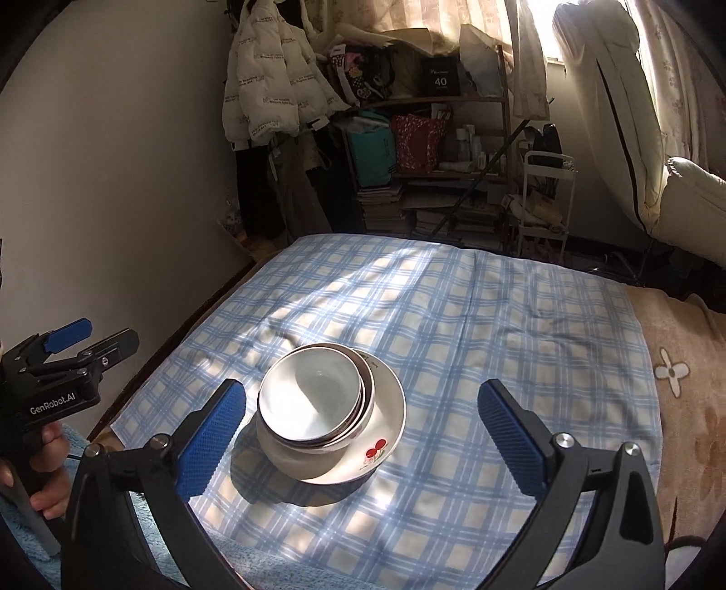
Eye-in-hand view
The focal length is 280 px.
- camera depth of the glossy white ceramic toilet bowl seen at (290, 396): Not in the image.
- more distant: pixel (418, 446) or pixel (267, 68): Pixel (267, 68).
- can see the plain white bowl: Yes.
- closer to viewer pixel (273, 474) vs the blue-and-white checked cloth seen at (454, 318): Pixel (273, 474).
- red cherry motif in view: Yes.
